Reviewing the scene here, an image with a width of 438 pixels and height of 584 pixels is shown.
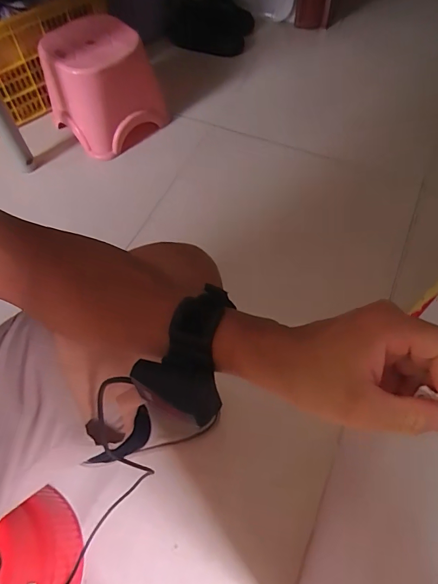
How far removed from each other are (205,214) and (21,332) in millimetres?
1083

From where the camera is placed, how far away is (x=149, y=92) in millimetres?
1119

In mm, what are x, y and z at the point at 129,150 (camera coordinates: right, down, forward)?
(-251, -395, 1167)

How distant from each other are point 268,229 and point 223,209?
0.17 meters

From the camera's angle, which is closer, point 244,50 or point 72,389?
point 72,389

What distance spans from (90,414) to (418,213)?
1153 millimetres

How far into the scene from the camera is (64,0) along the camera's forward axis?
109.8 cm

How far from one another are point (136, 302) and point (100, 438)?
0.610 ft

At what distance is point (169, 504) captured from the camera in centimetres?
71.2

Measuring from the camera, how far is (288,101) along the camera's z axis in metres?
1.27

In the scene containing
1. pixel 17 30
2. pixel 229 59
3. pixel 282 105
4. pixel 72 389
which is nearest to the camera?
pixel 72 389

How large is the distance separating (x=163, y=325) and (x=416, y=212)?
3.639ft

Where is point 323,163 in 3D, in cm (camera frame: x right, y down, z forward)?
(30.3, -37.1, 120.3)

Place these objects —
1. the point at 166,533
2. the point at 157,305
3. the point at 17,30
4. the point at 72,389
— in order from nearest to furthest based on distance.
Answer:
1. the point at 157,305
2. the point at 72,389
3. the point at 166,533
4. the point at 17,30

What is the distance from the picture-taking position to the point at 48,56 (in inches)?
38.51

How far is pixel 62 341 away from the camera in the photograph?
15.74 inches

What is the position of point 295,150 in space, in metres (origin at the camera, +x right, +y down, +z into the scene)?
(0.219, -0.403, 1.191)

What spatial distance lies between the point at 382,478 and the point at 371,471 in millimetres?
17

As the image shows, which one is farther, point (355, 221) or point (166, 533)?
point (355, 221)

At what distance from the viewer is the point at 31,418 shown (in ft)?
1.35

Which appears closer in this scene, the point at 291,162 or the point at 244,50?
the point at 291,162

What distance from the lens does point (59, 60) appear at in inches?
37.47

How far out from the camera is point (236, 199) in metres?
1.36
